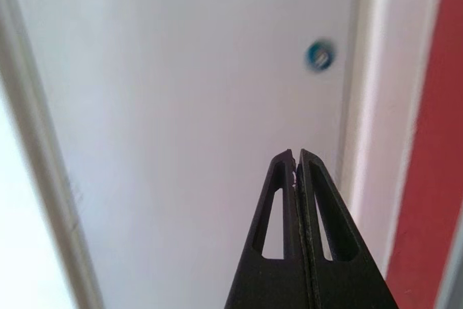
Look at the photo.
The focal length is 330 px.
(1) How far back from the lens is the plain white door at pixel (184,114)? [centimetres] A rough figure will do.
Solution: 57 cm
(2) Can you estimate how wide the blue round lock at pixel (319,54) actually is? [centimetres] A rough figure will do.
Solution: 5 cm
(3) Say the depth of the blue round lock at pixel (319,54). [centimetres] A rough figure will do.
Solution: 58 cm
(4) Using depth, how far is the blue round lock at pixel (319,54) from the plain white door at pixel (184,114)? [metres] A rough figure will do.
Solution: 0.26 m
